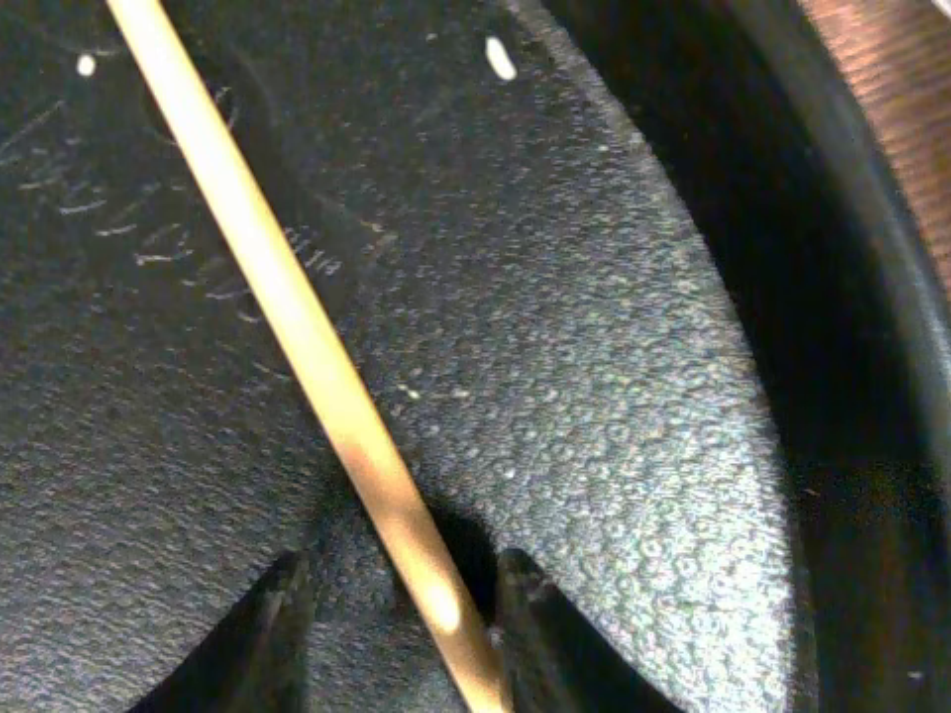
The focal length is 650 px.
Measured against the claw, the chopstick lies left.
Seen from the camera, the chopstick lies at a depth of 10 centimetres.
